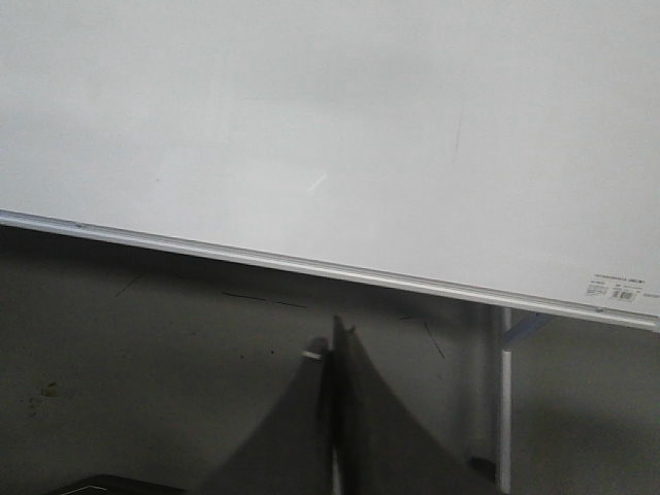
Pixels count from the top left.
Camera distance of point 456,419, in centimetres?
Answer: 108.9 cm.
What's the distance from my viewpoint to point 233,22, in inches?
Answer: 15.4 in.
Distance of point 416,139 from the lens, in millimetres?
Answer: 422 mm.
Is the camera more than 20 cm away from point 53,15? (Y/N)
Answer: Y.
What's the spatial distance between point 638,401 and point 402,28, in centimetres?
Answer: 107.3 cm.
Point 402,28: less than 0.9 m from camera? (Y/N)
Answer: Y.
